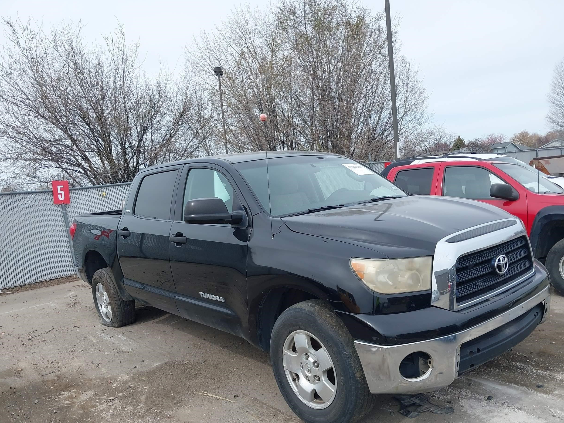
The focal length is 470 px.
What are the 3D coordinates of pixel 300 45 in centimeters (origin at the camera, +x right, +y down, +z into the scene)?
(70, -628, 1766)

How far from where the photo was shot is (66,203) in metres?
10.1

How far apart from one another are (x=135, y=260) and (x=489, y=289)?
3.41 metres

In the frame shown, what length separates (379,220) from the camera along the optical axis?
3141 millimetres

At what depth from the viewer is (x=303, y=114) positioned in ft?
59.6

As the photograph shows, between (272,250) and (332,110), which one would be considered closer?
(272,250)

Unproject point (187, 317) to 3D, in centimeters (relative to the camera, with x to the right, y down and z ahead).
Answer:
(-88, 99, 436)

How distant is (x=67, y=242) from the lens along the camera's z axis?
1014 centimetres

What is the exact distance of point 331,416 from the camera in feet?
9.45

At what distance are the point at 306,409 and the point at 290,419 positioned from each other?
0.86ft

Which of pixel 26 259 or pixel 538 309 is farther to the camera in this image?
pixel 26 259

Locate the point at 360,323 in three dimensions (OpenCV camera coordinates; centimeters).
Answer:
(45, 65, 270)

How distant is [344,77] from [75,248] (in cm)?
1384

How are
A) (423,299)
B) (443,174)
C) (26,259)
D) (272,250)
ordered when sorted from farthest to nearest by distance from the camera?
(26,259)
(443,174)
(272,250)
(423,299)

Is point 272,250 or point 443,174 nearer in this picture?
point 272,250

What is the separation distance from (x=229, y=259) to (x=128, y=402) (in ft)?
4.67

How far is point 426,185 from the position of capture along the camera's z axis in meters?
6.62

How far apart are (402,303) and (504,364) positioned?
177 centimetres

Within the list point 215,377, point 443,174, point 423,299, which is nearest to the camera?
point 423,299

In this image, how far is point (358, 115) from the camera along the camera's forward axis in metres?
18.4

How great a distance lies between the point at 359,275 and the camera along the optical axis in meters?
2.76

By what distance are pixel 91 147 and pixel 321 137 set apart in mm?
8277

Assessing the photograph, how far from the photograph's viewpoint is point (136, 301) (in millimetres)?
6800
